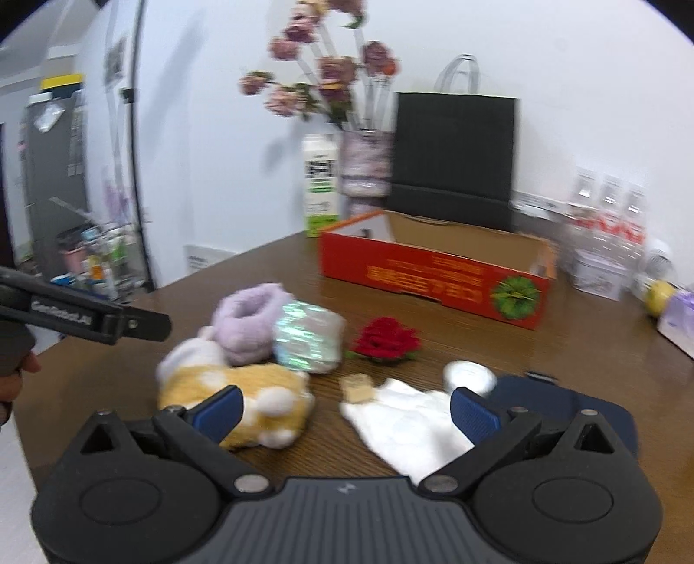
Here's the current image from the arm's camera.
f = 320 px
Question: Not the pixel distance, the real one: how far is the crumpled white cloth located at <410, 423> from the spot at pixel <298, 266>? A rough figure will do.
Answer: approx 38 cm

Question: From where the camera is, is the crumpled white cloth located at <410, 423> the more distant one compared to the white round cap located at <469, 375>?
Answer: no

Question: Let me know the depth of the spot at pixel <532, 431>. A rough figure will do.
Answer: That's 7 cm.

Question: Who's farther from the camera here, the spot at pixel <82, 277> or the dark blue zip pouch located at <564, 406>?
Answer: The spot at pixel <82, 277> is the farther one.

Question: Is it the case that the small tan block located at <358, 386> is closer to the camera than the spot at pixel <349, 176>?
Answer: yes

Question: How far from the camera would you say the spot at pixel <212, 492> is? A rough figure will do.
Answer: I'd say 5 cm.

